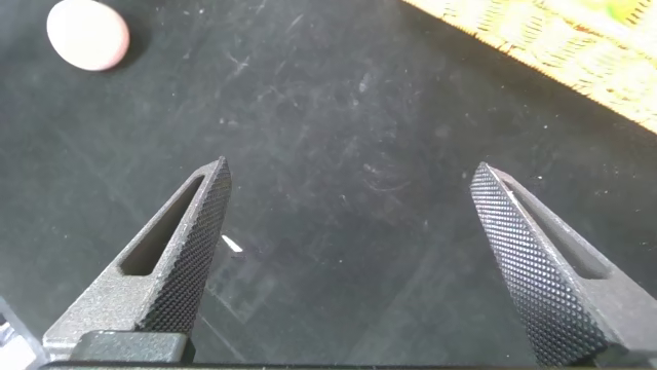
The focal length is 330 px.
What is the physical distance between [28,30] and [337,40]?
1.214ft

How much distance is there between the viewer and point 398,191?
273 millimetres

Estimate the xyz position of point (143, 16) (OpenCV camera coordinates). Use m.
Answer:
(-0.198, -0.185, 0.356)

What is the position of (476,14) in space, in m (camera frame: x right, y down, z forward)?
(0.119, -0.137, 0.261)

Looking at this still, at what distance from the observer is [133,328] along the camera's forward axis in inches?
2.68

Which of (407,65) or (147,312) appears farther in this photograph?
(407,65)

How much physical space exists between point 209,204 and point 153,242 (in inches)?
0.93

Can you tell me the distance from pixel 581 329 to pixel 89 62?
0.420 metres

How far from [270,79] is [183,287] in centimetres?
25.9

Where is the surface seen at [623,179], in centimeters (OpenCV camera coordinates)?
(21.8, -0.7, 24.2)

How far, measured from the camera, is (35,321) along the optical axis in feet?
1.044

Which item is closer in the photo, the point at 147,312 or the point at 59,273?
the point at 147,312

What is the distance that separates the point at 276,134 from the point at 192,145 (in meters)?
0.085

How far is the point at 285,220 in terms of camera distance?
28.7cm

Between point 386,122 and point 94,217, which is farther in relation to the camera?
point 94,217

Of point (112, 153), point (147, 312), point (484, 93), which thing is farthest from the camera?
point (112, 153)

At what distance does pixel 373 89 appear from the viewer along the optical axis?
11.49 inches

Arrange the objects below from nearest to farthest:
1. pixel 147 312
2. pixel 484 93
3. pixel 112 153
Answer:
pixel 147 312, pixel 484 93, pixel 112 153

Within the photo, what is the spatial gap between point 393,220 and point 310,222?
6.9 centimetres

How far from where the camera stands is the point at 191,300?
93 mm

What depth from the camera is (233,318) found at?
0.924 feet

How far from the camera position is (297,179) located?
0.292 m

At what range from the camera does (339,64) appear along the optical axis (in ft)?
0.993
